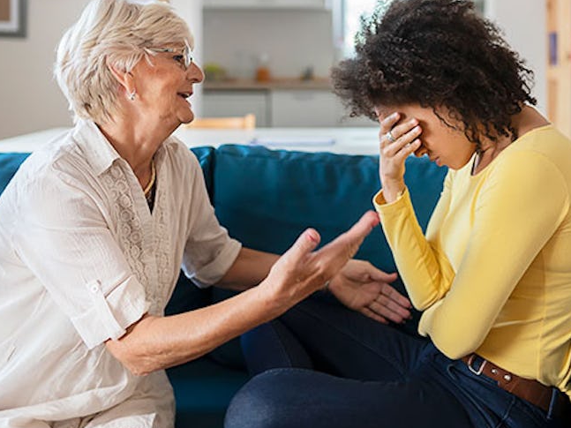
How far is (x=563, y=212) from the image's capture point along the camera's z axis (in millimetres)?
1462

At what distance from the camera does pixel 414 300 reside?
180 centimetres

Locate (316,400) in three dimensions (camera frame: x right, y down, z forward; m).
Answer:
(0.05, 0.31, 1.53)

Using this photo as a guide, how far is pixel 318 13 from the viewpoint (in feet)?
25.6

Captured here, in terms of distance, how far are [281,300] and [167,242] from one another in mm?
453

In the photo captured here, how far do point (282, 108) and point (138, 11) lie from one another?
552cm

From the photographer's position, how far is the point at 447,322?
1.55 meters

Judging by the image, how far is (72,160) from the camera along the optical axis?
5.46ft

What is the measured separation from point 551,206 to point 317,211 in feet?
2.61

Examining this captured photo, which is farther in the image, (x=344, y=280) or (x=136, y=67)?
(x=344, y=280)

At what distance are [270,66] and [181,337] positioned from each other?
21.3 ft

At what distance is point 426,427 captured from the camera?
1532mm

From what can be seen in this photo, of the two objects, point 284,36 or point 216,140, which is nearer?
point 216,140

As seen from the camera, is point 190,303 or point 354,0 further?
point 354,0

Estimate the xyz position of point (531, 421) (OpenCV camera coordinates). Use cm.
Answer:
(41, 35, 156)

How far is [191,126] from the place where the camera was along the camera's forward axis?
4.56 metres

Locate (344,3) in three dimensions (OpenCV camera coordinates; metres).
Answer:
(0.50, -1.78, 7.87)

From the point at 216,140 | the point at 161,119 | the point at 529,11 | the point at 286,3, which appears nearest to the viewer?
the point at 161,119

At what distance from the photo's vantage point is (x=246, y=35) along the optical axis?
7.80m

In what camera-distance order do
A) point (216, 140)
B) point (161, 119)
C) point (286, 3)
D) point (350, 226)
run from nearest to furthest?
point (161, 119), point (350, 226), point (216, 140), point (286, 3)

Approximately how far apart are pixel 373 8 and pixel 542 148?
1.35ft

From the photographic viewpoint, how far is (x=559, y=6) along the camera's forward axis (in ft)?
18.9

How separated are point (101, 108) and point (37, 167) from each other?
0.18m
